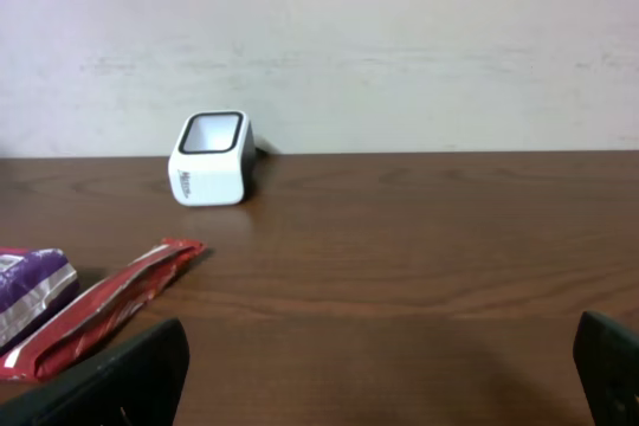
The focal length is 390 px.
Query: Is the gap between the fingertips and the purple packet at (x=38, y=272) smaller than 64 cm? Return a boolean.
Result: True
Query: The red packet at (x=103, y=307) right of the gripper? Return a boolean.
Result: False
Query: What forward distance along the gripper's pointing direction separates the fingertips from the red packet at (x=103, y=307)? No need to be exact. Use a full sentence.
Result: The axial distance from the jaws to the red packet at (x=103, y=307) is 16 cm.
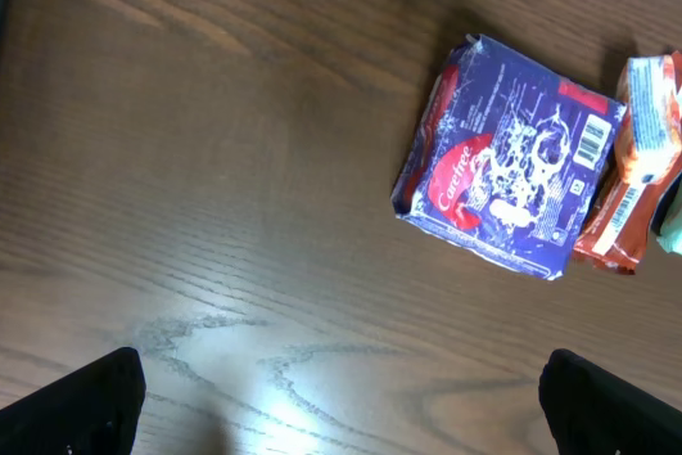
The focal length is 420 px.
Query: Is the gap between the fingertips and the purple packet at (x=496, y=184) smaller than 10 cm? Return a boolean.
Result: False
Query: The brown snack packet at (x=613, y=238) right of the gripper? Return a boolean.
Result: True
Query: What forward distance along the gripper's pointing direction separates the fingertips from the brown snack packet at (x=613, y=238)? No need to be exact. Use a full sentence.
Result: The axial distance from the jaws to the brown snack packet at (x=613, y=238) is 20 cm.
